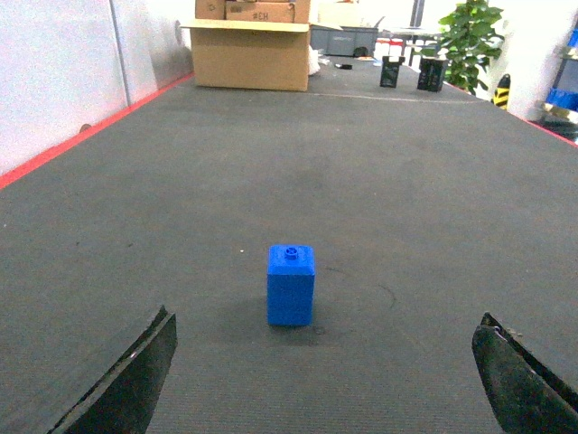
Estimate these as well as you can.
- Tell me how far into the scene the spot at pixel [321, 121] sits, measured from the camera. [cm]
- 107.4cm
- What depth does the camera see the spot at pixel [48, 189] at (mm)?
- 626mm
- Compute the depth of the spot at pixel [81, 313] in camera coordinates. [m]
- 0.378m
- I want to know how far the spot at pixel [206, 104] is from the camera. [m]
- 1.223m
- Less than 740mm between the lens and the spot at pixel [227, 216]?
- yes
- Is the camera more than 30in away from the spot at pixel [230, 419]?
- no
